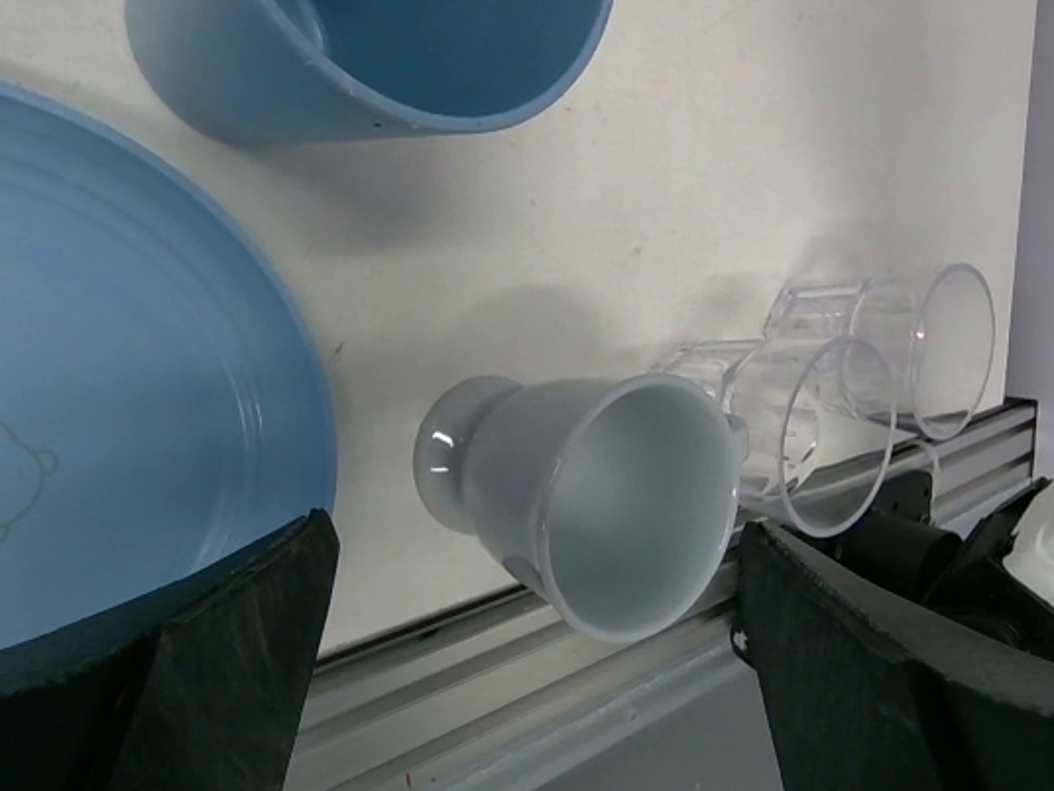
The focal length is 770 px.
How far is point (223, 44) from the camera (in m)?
0.149
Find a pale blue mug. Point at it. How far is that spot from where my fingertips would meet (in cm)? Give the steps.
Where the fingertips would meet: pixel (534, 534), depth ≈ 14.9 cm
Pale blue mug: pixel (598, 496), depth ≈ 29.5 cm
Ahead = object depth - fingertip depth = 29.5 - 14.9 = 14.6 cm
Right of the fingertips ≈ 1.9 cm
Down from the fingertips ≈ 0.3 cm
Distance = √(ahead² + right² + down²) = √(14.6² + 1.9² + 0.3²) = 14.7 cm
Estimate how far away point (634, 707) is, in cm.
39.5
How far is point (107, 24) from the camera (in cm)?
21.4
